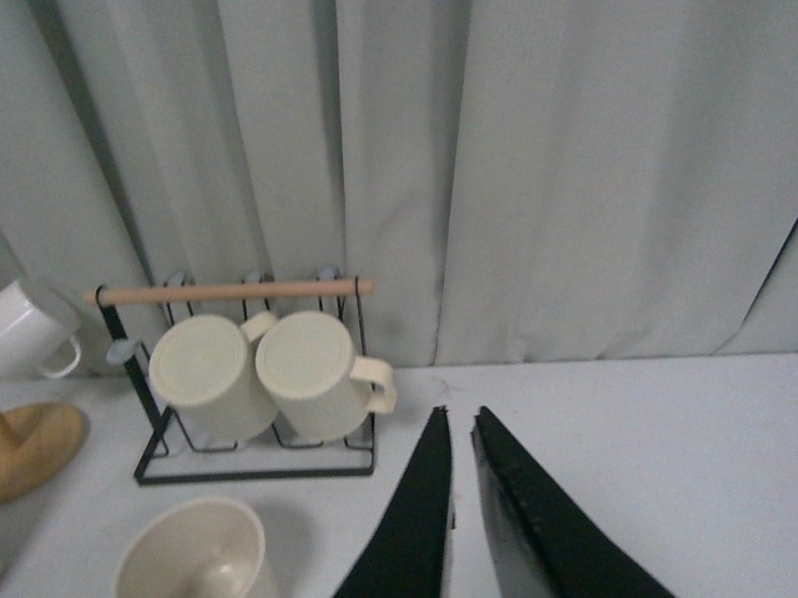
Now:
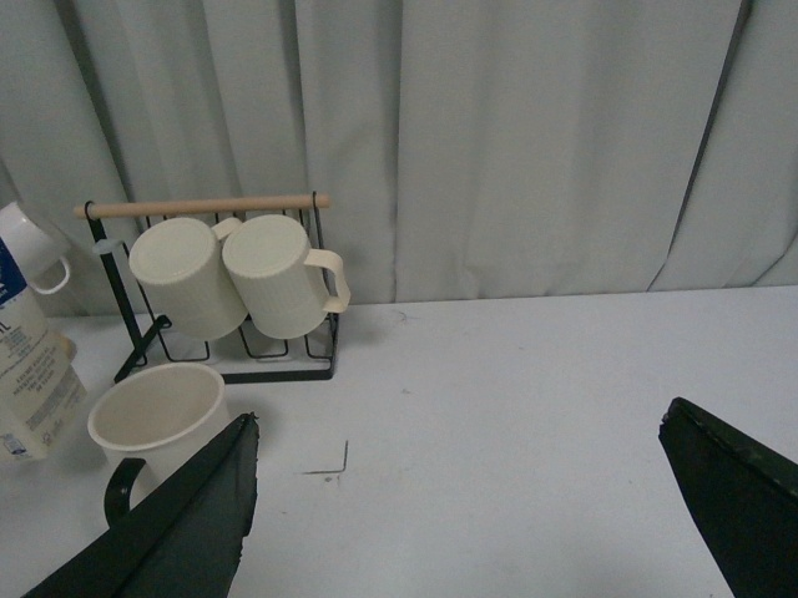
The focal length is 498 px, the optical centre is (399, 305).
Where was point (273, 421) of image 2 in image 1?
[311, 535]
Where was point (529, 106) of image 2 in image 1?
[605, 174]
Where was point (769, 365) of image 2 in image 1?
out of view
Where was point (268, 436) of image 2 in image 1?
[307, 558]
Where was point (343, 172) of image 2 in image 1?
[386, 243]
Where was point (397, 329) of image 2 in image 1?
[439, 404]
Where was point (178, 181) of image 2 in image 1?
[200, 253]
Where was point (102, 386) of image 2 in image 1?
[120, 480]
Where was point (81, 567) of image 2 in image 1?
on the gripper
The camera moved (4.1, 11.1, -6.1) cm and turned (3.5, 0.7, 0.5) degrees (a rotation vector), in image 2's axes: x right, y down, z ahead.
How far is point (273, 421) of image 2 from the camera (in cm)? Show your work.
In image 1: (311, 535)
Lens distortion: small
Corrected for the turn = (311, 535) rotated by (-3.5, -0.7, -0.5) degrees = (304, 574)
Parallax in y = 574 - 421 = 153 px
Pixels from centre = 574 - 305 = 269 px
Depth = (focal length * move down - pixels from centre * move ahead) / parallax = (498 * 11.1 - 269 * (-6.1)) / 153 = (5527.8 - (-1640.9)) / 153 = 7168.7 / 153 = 46.9 cm
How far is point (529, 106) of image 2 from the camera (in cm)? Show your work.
In image 1: (605, 174)
Lens distortion: small
Corrected for the turn = (605, 174) rotated by (-3.5, -0.7, -0.5) degrees = (594, 205)
Parallax in y = 205 - 106 = 99 px
Pixels from centre = 205 - 305 = -100 px
Depth = (focal length * move down - pixels from centre * move ahead) / parallax = (498 * 11.1 - (-100) * (-6.1)) / 99 = (5527.8 - 610) / 99 = 4917.8 / 99 = 49.7 cm
